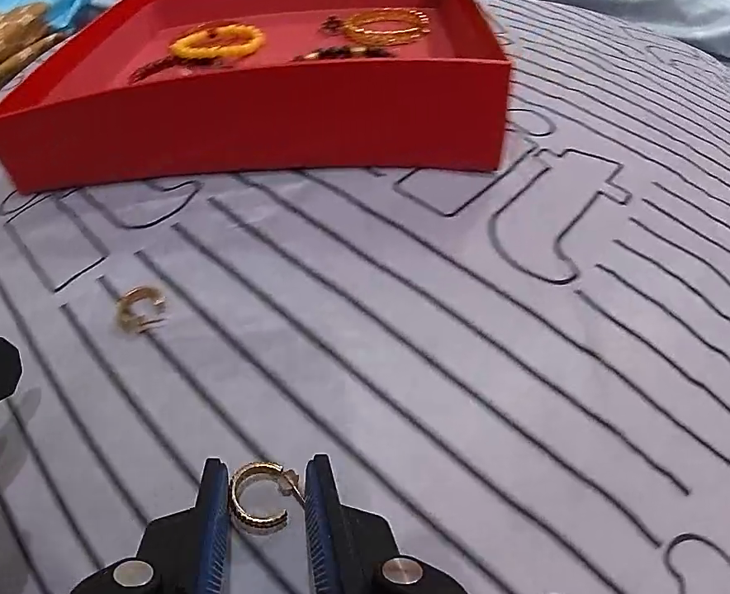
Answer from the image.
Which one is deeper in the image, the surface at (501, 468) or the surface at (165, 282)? the surface at (165, 282)
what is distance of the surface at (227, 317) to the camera 16.4 cm
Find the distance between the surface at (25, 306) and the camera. 17.1 cm
